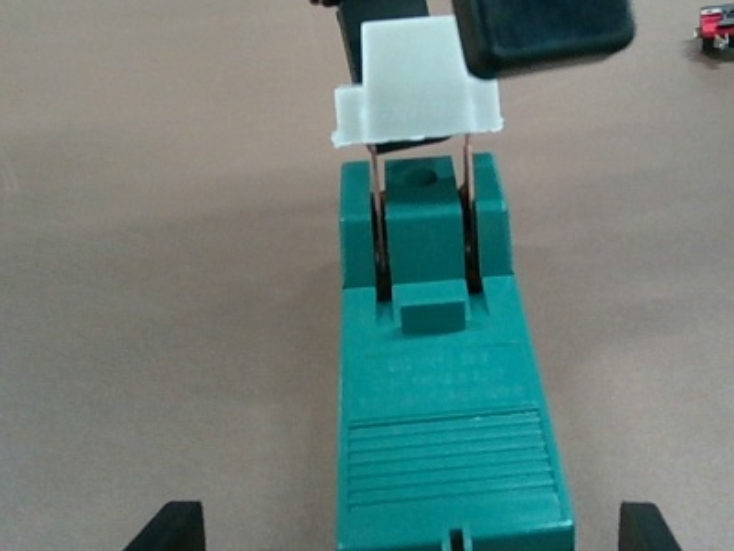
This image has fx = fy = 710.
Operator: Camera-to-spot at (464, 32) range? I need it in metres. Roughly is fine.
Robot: 0.11 metres
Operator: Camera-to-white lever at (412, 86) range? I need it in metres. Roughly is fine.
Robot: 0.16 metres
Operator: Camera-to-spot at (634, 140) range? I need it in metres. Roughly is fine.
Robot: 0.28 metres
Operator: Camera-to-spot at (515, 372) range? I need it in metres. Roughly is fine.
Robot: 0.15 metres
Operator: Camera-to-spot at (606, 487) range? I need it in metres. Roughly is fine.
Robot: 0.16 metres
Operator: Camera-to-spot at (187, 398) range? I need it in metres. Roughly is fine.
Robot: 0.20 metres
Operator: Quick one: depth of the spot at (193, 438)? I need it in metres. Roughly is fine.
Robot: 0.19 metres
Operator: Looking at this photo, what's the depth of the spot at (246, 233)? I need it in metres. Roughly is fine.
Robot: 0.26 metres
